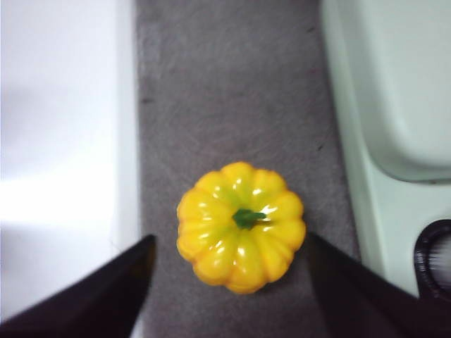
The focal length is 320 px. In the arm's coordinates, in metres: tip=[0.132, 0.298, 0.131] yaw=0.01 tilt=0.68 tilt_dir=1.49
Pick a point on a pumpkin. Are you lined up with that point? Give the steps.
Pumpkin: at (241, 225)
Going straight down, the gripper lands at: (224, 251)
Offset right in the image ≈ 0.010 m
Offset up in the image ≈ 0.014 m
Image right, in the arm's axes = (cos(yaw), sin(yaw)) = (cos(0.01), sin(0.01)) = (1.000, 0.010)
Image up, in the arm's axes = (-sin(yaw), cos(yaw)) = (-0.010, 1.000)
Move = offset right * image right + offset up * image up = 0.010 * (1.000, 0.010) + 0.014 * (-0.010, 1.000) = (0.010, 0.014) m
New position = tip + move = (0.132, 0.298) + (0.010, 0.014) = (0.142, 0.312) m
Length of the move = sqrt(0.010^2 + 0.014^2) = 0.017 m
Lined up (within 0.02 m)? 0.017 < 0.02, so yes
